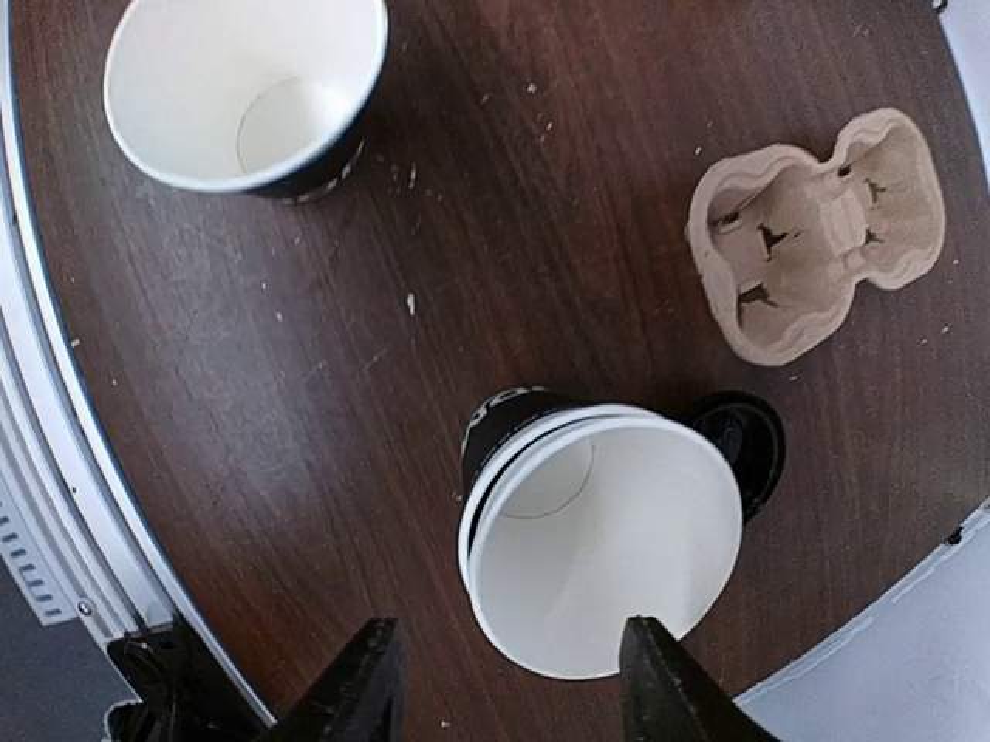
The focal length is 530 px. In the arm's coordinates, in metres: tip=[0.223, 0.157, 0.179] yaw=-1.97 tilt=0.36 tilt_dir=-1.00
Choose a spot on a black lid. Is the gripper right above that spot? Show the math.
Black lid: at (737, 421)
Going straight down, the gripper lands at: (475, 552)
Error right in the picture ≈ 0.167 m
Error up in the picture ≈ 0.001 m
Picture right, in the arm's axes = (cos(yaw), sin(yaw)) = (cos(-1.97), sin(-1.97)) = (-0.389, -0.921)
Picture up, in the arm's axes = (-sin(yaw), cos(yaw)) = (0.921, -0.389)
Move = error right × picture right + error up × picture up = 0.167 × (-0.389, -0.921) + 0.001 × (0.921, -0.389) = (-0.064, -0.154) m
Target = tip + move = (0.223, 0.157) + (-0.064, -0.154) = (0.159, 0.003) m
Length of the move = √((-0.064)² + (-0.154)²) = 0.167 m
Lined up (within 0.02 m)? 0.167 ≥ 0.02, so no
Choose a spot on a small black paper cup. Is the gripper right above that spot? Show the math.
Small black paper cup: at (235, 96)
Going straight down, the gripper lands at: (475, 552)
Error right in the picture ≈ -0.089 m
Error up in the picture ≈ 0.163 m
Picture right, in the arm's axes = (cos(yaw), sin(yaw)) = (cos(-1.97), sin(-1.97)) = (-0.389, -0.921)
Picture up, in the arm's axes = (-sin(yaw), cos(yaw)) = (0.921, -0.389)
Move = error right × picture right + error up × picture up = -0.089 × (-0.389, -0.921) + 0.163 × (0.921, -0.389) = (0.185, 0.019) m
Target = tip + move = (0.223, 0.157) + (0.185, 0.019) = (0.408, 0.176) m
Length of the move = √(0.185² + 0.019²) = 0.186 m
Lined up (within 0.02 m)? 0.186 ≥ 0.02, so no
